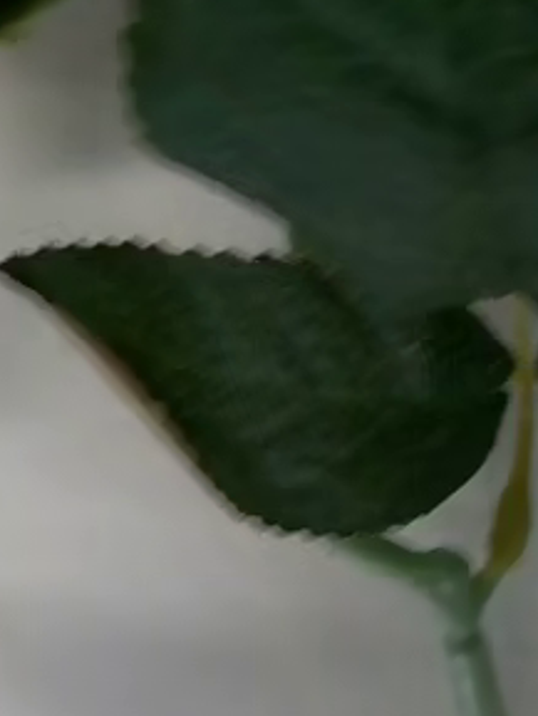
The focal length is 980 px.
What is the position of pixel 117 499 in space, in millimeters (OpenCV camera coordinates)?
(-21, 19, 137)

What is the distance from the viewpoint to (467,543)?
141 mm

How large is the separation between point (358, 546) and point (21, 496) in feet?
0.16

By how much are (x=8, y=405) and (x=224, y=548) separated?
0.121 ft

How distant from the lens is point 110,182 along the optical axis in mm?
114

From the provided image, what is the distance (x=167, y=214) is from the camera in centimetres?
11.6

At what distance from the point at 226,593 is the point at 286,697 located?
0.02 meters

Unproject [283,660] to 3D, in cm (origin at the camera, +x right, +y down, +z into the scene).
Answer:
(0.2, 4.5, 15.1)

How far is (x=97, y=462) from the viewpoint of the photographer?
13.4 centimetres

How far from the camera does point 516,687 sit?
6.06 inches

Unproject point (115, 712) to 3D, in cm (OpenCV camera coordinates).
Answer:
(-2.4, 5.5, 15.7)

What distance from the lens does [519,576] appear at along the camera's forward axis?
0.14m

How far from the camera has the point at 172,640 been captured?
149mm

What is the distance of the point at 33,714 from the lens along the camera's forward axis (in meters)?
0.16

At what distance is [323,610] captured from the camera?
0.480 feet
